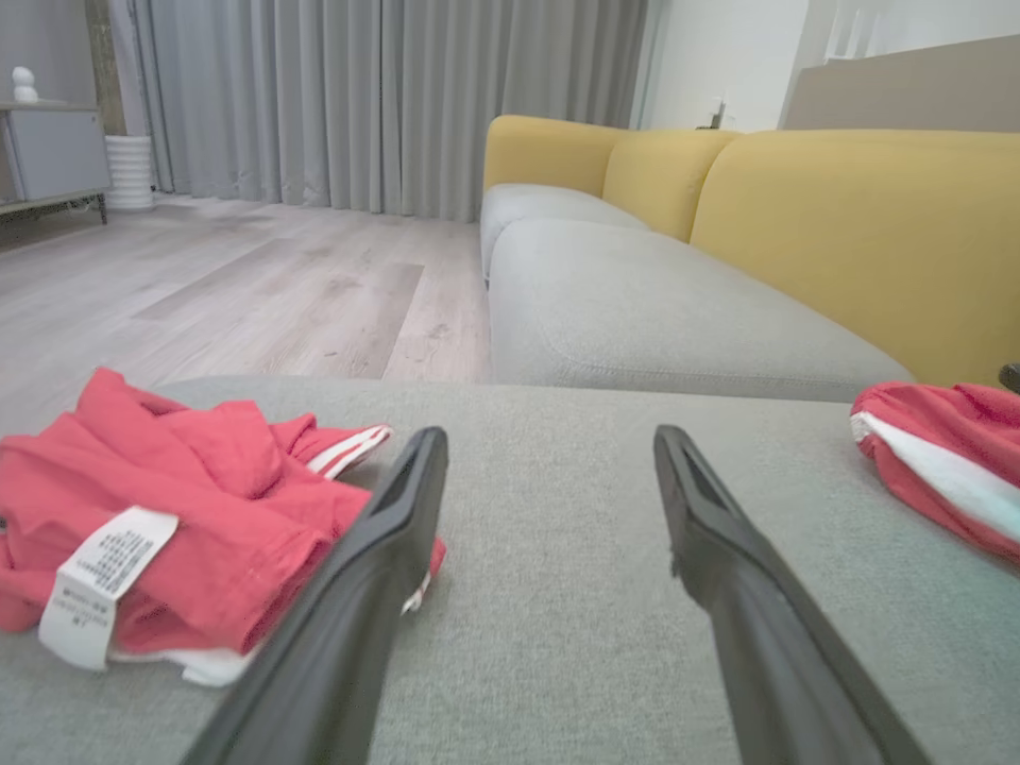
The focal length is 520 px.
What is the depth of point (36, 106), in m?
1.789
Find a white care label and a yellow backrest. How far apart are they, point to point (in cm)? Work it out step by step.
White care label: at (98, 575), depth: about 17.3 cm
Yellow backrest: at (981, 245), depth: about 68.9 cm
Gap in the image plane: about 79.6 cm
Depth gap = 68.9 - 17.3 = 51.6 cm
Distance = sqrt(gap in the image plane^2 + depth gap^2) = sqrt(79.6^2 + 51.6^2) = 94.9 cm
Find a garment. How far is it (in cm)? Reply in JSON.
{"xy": [981, 458], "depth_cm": 29.5}
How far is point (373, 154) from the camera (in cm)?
325.0
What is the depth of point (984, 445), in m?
0.292
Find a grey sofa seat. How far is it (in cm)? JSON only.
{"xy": [622, 311], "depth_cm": 72.7}
